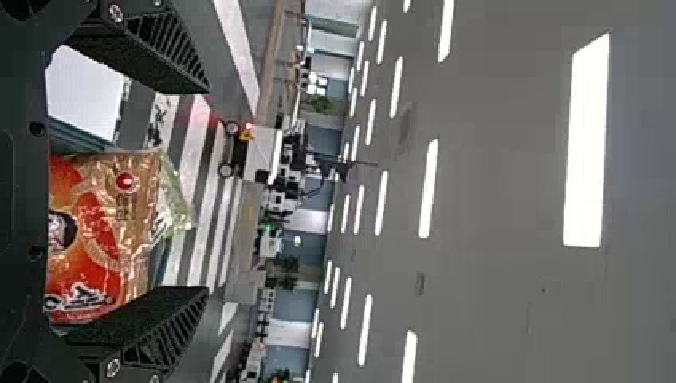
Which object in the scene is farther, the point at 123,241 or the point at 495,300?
the point at 495,300

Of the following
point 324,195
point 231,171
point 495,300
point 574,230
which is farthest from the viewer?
point 324,195

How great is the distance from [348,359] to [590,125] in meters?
6.769

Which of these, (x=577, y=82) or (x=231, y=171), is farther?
(x=231, y=171)

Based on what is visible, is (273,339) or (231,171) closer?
(231,171)

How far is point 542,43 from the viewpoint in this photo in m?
2.687

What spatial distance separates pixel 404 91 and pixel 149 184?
6678 mm

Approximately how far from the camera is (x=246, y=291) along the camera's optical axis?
6.450m

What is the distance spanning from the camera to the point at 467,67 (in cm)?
397.8

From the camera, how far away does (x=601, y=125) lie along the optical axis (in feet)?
6.488

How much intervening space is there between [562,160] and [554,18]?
3.867 ft

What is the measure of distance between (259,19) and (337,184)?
915.8 cm

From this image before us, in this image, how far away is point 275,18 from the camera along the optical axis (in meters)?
6.768

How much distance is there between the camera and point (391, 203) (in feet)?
20.158

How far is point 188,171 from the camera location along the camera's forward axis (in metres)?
3.253

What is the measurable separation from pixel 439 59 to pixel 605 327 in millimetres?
4129

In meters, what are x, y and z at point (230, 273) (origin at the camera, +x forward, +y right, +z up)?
(6.393, -1.995, -1.553)

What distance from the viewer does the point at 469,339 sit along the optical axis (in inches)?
116.66

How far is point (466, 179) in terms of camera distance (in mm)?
3539

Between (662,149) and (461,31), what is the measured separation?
3280 millimetres

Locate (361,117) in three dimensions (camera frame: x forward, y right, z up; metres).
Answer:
(10.828, 0.716, 2.271)

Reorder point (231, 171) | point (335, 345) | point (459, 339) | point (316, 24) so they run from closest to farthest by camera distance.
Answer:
1. point (459, 339)
2. point (231, 171)
3. point (335, 345)
4. point (316, 24)

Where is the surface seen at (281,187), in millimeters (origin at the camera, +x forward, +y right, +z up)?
(9294, -1522, 63)
